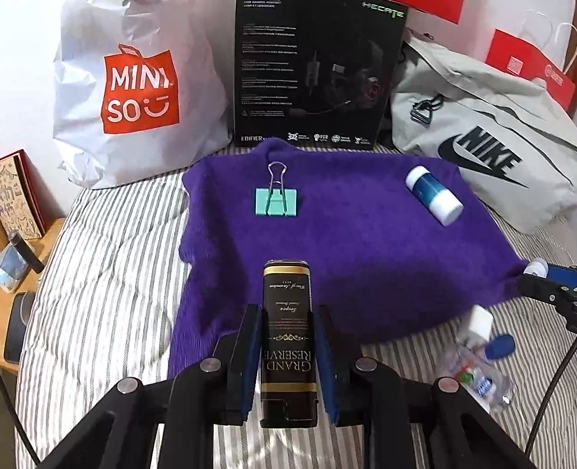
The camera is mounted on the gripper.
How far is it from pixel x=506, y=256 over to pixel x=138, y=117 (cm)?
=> 42.3 centimeters
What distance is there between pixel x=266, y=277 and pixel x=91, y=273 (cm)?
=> 21.2 centimeters
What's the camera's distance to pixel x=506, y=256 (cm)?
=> 23.8 centimeters
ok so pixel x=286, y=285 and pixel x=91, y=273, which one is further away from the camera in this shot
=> pixel x=91, y=273
